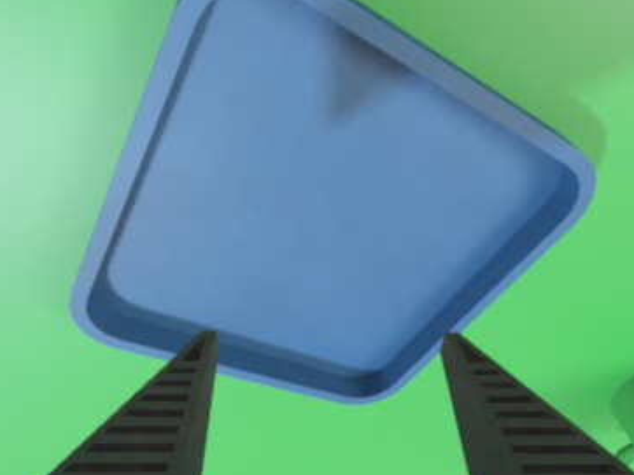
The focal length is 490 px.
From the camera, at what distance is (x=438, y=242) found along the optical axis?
0.731 feet

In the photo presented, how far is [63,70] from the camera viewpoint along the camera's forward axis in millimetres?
161

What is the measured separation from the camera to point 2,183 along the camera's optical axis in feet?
0.591

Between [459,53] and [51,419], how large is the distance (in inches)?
10.79

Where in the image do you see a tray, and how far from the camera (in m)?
(316,190), 0.197 m

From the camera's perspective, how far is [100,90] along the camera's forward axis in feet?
0.545

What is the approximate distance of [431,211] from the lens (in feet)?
0.694

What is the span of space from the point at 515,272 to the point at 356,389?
10.6 cm

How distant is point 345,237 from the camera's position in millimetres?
214

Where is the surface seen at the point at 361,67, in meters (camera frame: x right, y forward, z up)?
(0.015, 0.171, 0.057)

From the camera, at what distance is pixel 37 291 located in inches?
8.34

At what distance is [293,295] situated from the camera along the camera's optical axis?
0.754 feet

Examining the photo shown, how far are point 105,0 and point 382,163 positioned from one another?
0.107 m

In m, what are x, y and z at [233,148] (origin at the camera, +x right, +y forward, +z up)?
(-0.030, 0.182, 0.032)
